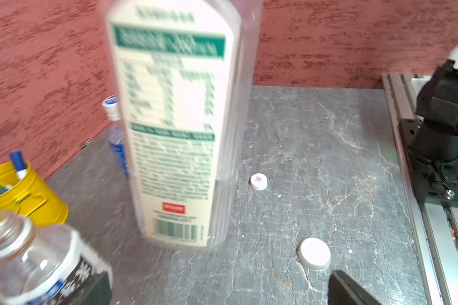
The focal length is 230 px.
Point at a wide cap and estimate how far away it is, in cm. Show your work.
Location: (314, 254)
Endpoints: (297, 251), (330, 256)
Size in the image = √((330 − 297)² + (256 − 251)²) = 33 px
Physical size ≈ 4.3 cm
Depth = focal length × physical size ÷ size in the image = 230 × 4.3 ÷ 33 = 30.0 cm
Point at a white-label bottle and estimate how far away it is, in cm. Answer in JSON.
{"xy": [36, 261], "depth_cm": 16.7}
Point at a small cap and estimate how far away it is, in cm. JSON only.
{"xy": [258, 181], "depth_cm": 41.6}
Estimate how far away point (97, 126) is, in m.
0.68
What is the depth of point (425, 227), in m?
0.33
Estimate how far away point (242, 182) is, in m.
0.43
